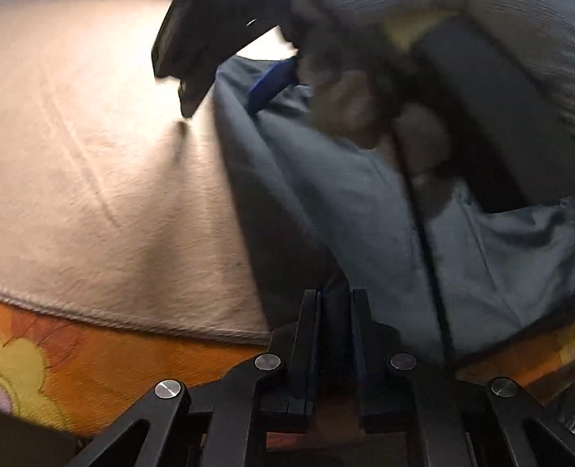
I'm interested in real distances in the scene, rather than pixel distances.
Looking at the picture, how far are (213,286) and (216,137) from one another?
0.362 feet

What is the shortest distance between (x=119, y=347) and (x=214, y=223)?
0.080 meters

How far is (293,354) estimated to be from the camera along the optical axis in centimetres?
8.6

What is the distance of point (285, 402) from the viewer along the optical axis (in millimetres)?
70

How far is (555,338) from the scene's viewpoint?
0.695 feet

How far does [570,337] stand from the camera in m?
0.221

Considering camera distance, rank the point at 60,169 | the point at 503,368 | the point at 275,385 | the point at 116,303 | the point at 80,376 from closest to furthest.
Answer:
the point at 275,385 < the point at 80,376 < the point at 116,303 < the point at 60,169 < the point at 503,368

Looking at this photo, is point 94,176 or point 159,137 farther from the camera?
point 159,137

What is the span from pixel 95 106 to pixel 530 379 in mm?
377

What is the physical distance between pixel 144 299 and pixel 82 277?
32 mm

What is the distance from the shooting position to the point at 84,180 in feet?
0.505

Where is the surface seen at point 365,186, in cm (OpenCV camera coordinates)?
(5.4, -3.3, 21.8)

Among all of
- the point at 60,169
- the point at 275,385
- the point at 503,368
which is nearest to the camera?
the point at 275,385

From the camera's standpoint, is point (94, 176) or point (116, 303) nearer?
point (116, 303)

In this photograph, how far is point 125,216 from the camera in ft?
0.498

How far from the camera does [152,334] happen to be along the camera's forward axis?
0.126m

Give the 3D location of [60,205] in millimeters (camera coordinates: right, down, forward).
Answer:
(-121, -12, 140)

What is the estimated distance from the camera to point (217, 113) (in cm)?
22.4

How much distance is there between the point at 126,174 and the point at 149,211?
30mm

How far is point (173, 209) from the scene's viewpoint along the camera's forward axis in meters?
0.165

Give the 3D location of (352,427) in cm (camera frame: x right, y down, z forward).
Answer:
(2.7, 9.1, 12.9)

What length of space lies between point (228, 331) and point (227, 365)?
15 millimetres

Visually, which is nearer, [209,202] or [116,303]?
[116,303]
